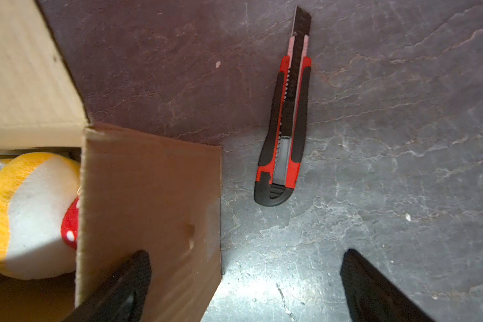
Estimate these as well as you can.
[request] tcp to the plush toy along the approach axis, how far
[reply] Still 0.062 metres.
[request] Figure out the distance from the fingertips to the red-and-black utility knife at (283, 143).
[reply] 0.130 metres from the fingertips.
[request] Quick check: fingertips to the box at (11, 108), along the approach axis, how far?
[reply] Looks like 0.012 metres.
[request] which way in the cam pic up or down so the jaws face the box
[reply] Nudge it up.
[request] From the wrist camera view, is the plush toy on the gripper's left side? Answer yes or no.
[reply] Yes.
[request] left or right to line up w/ the box?
[reply] My answer: left.
